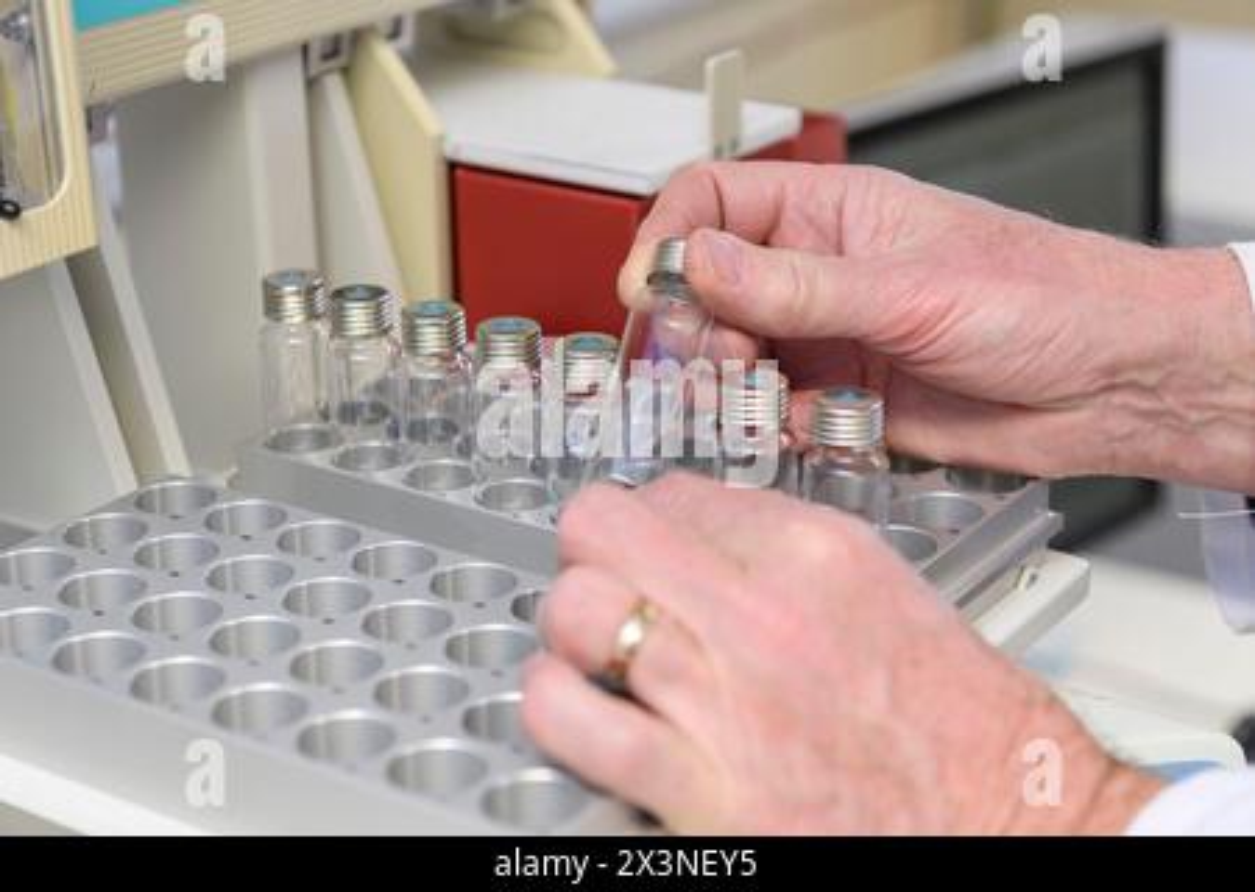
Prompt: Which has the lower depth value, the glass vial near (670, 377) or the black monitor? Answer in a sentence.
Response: Depth-wise, of the glass vial near (670, 377) and the black monitor, the nearer is the glass vial.

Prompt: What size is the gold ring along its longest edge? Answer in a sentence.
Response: The span of the gold ring along its longest direction is 0.9 inches.

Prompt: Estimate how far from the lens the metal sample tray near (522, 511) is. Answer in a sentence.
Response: The metal sample tray near (522, 511) sits 38.2 inches from the camera.

